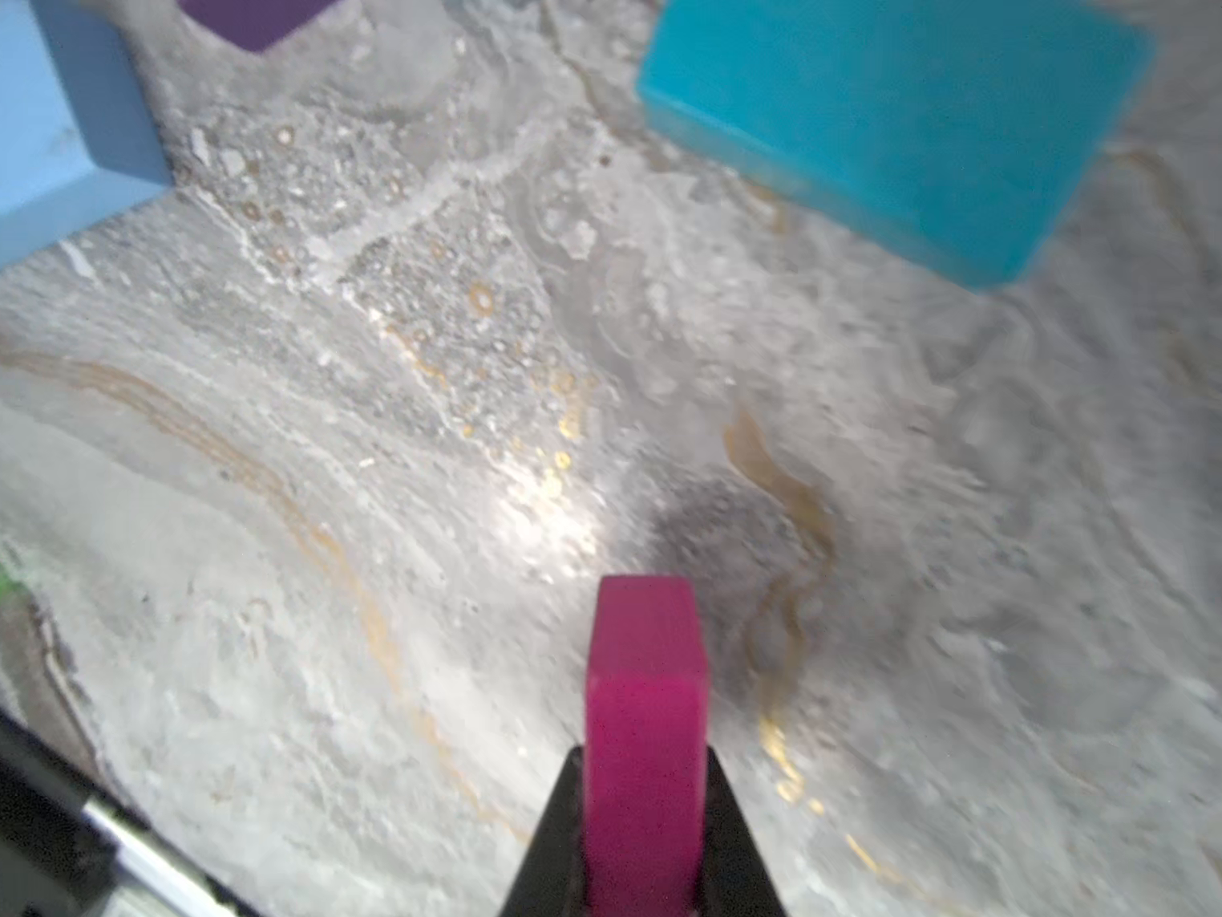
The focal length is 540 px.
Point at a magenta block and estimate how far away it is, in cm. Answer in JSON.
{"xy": [645, 687], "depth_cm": 6.7}
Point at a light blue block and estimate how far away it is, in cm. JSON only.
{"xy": [30, 148], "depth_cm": 9.3}
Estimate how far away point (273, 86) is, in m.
0.099
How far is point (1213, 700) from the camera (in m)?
0.096
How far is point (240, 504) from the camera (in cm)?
11.8
